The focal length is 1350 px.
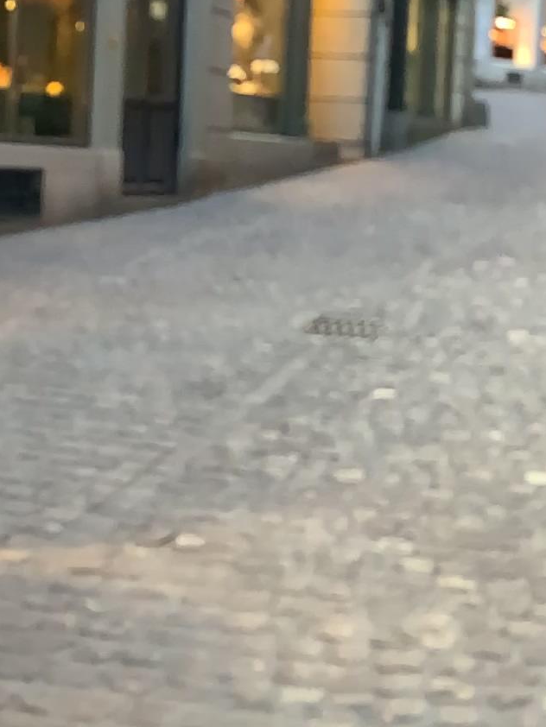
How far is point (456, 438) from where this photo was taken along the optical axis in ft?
14.3

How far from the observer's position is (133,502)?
3.84 m

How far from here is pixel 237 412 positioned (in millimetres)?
4683

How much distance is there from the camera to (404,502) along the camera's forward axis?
3.81 metres

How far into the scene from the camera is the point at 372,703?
2698 millimetres

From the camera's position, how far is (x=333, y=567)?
11.1ft

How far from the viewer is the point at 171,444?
14.3 ft

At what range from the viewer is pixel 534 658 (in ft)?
9.39
